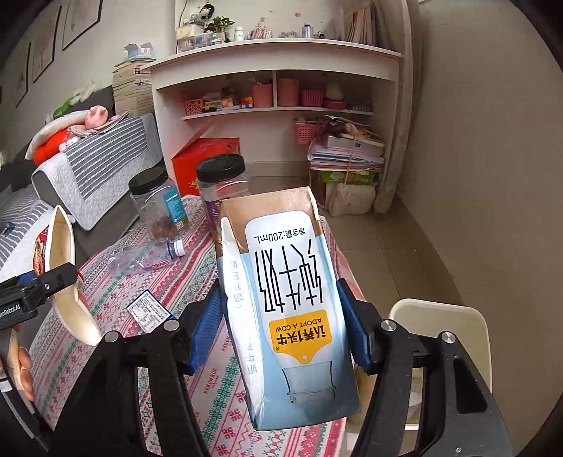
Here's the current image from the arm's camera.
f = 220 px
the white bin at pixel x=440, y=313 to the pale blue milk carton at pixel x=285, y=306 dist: 370 millimetres
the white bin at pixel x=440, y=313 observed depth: 297 millimetres
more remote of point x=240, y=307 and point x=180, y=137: Point x=180, y=137
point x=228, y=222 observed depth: 110 millimetres
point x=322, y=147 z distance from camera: 857 millimetres
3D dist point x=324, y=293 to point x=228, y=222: 59 millimetres
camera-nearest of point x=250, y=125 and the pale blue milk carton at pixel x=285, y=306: The pale blue milk carton at pixel x=285, y=306
